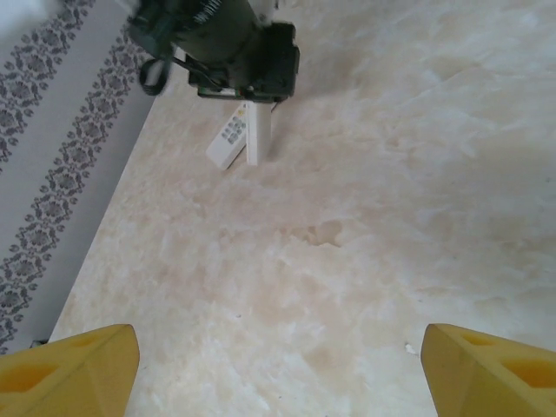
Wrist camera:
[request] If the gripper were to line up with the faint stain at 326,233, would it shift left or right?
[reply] Right.
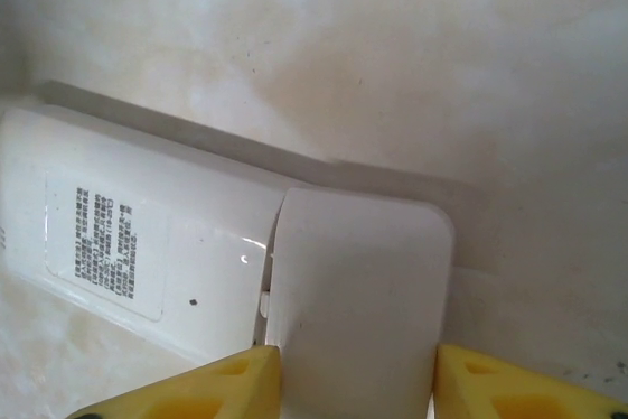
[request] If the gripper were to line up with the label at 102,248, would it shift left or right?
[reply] Left.
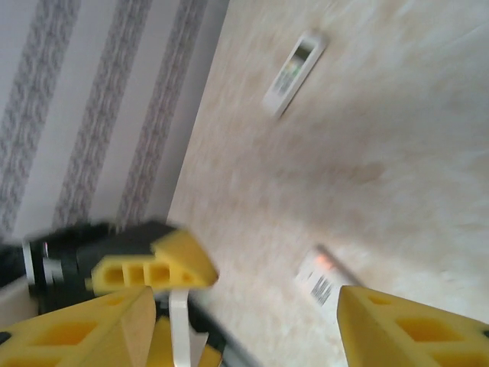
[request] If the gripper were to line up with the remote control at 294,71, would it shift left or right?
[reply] Right.
